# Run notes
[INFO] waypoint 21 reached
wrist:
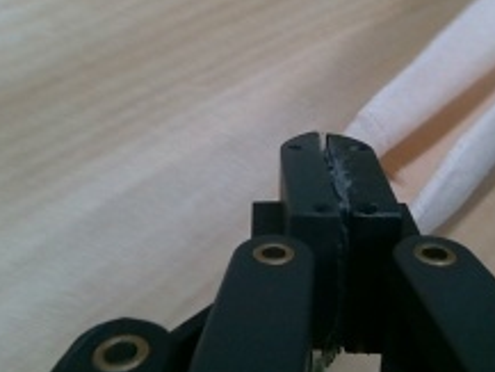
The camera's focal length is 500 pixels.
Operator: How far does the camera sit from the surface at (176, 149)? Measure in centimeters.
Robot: 13.2 cm
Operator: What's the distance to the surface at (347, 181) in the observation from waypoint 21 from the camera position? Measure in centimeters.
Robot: 8.9 cm
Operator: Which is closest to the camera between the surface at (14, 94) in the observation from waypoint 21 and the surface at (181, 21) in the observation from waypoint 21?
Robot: the surface at (14, 94) in the observation from waypoint 21
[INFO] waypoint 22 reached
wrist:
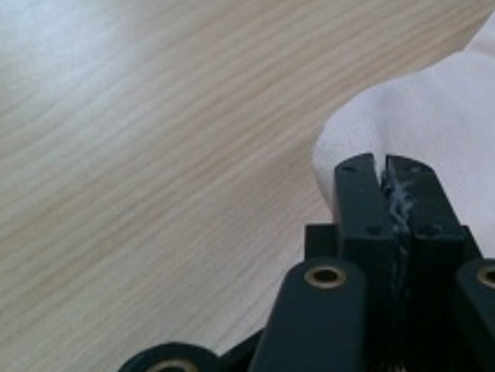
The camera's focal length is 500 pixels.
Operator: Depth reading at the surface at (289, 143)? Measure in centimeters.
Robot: 17.4 cm
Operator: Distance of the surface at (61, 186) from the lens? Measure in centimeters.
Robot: 16.9 cm
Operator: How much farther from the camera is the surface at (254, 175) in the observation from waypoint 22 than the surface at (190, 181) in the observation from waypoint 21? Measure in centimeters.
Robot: 3.7 cm
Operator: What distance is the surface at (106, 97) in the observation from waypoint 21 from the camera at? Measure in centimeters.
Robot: 13.5 cm
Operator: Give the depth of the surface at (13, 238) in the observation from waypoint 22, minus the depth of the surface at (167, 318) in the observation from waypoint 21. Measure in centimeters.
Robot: 4.8 cm
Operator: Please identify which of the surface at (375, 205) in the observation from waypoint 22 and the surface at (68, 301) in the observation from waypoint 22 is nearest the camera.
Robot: the surface at (375, 205) in the observation from waypoint 22
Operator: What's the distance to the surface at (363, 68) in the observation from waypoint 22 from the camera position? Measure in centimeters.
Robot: 19.3 cm
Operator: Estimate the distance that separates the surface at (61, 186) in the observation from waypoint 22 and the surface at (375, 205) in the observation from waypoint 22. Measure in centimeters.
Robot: 11.7 cm
